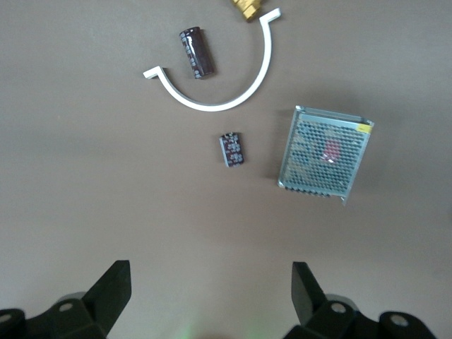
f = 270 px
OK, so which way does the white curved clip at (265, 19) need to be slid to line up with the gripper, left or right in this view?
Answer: left
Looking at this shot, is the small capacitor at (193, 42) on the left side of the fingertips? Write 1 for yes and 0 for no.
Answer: 1
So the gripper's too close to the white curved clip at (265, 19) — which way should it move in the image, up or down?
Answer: down
